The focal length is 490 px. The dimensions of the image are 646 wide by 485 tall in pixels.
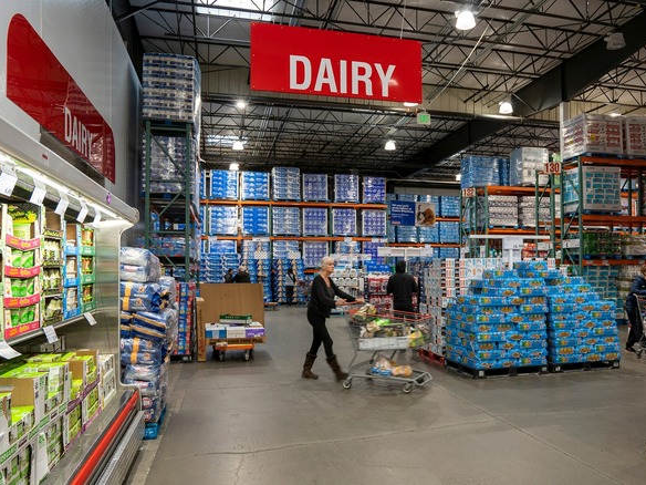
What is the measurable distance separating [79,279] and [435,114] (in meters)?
15.2

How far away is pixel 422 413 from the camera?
17.2 feet

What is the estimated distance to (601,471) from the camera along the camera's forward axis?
3.69 meters

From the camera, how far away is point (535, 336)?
698cm

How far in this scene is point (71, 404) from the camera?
2.66 meters

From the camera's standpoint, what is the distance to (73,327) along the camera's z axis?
374 cm

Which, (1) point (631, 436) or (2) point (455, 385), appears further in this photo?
(2) point (455, 385)

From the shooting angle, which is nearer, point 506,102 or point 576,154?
point 576,154

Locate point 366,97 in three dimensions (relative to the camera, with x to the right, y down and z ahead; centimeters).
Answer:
(56, -182, 613)

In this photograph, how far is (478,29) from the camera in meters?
13.5

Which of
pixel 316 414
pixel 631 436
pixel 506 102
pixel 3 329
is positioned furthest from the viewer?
pixel 506 102

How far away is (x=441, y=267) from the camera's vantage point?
26.3 feet

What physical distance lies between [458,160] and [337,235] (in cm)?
1005

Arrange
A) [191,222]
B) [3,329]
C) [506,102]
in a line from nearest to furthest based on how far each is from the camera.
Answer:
[3,329] < [191,222] < [506,102]

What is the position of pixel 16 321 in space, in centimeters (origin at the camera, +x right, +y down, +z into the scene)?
(-137, 35, 223)

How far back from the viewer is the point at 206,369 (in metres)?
7.76

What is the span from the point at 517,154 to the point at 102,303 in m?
13.9

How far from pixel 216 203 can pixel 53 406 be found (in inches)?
682

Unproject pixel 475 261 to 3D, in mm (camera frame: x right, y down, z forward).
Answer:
(2448, 310, 7747)

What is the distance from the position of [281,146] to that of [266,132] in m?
2.97

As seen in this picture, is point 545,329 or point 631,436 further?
point 545,329

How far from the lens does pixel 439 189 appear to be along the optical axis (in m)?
31.5

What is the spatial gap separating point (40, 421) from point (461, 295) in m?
6.42
